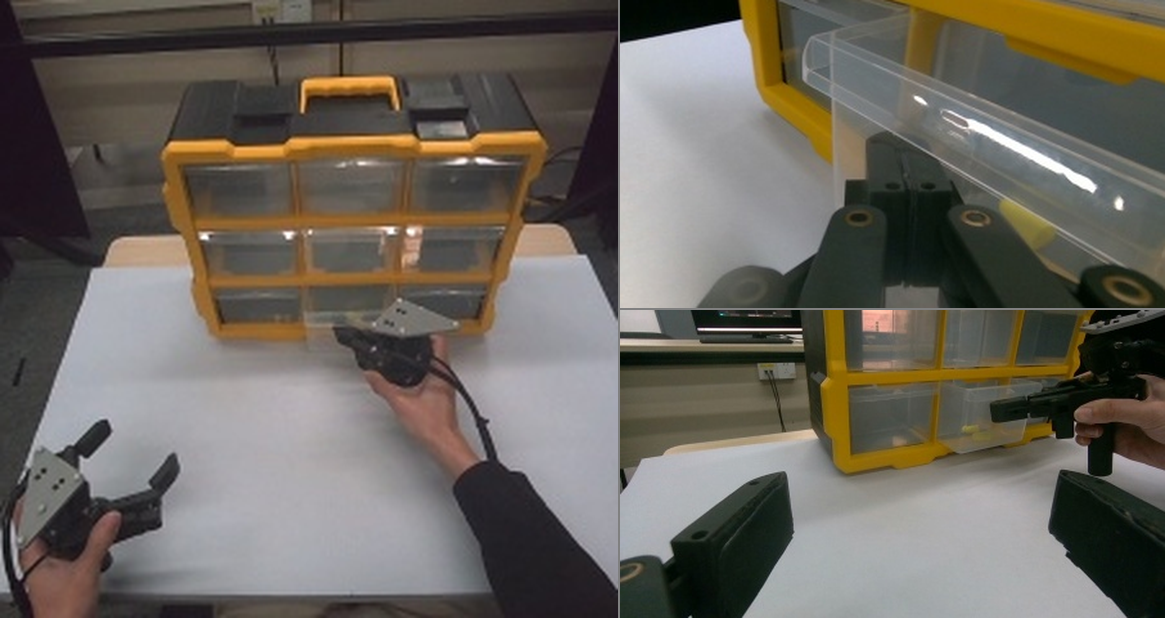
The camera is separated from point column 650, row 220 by 174 mm.
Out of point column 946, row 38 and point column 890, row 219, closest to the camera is point column 890, row 219.
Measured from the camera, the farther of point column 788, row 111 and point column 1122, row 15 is point column 788, row 111.
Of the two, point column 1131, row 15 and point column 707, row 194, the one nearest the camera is point column 1131, row 15.
